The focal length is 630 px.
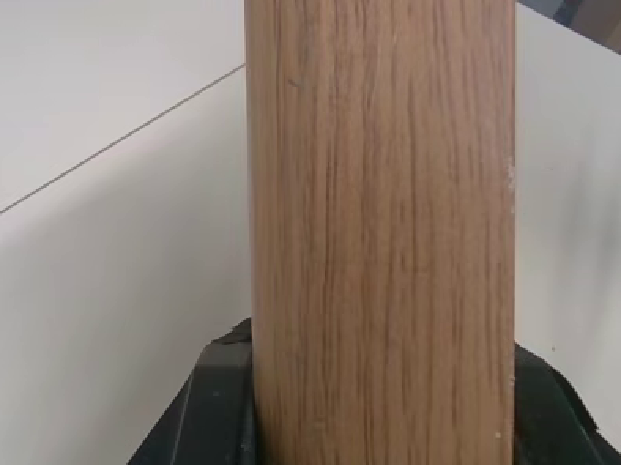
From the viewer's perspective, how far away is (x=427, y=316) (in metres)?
0.065

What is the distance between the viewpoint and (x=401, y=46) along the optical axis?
0.068m

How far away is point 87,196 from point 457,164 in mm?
226

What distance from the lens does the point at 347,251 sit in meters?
0.066

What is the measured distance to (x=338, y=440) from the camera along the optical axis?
2.52 inches

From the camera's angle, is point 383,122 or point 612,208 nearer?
point 383,122

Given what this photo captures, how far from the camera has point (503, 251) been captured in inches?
2.65

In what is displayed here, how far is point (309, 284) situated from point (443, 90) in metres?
0.025

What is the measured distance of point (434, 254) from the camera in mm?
66

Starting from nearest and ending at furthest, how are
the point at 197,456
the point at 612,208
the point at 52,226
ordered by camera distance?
the point at 197,456 < the point at 52,226 < the point at 612,208

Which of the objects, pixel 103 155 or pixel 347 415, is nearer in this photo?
pixel 347 415

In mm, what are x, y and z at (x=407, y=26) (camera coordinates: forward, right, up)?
(68, 10, 22)

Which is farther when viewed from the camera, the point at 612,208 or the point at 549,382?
the point at 612,208

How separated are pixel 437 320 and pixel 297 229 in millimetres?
18

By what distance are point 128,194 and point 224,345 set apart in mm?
205

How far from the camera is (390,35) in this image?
0.225ft

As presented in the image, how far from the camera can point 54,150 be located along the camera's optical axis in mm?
277

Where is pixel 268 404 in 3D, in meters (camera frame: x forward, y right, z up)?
(0.068, -0.005, -0.019)

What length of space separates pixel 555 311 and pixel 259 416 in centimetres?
26.0

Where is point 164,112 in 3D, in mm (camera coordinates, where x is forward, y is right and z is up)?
(318, -73, 60)

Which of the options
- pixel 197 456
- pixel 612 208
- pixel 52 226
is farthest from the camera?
pixel 612 208

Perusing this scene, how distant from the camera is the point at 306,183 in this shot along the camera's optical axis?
0.222 feet
